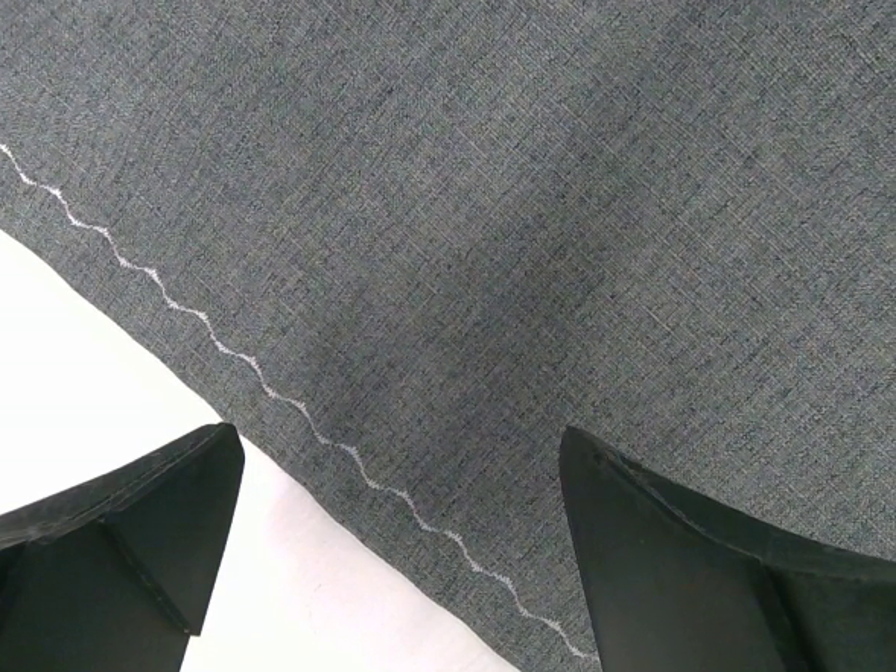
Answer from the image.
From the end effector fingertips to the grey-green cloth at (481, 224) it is 3.0 in.
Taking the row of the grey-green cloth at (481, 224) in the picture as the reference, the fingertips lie below it.
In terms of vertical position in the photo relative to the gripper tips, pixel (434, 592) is further down.
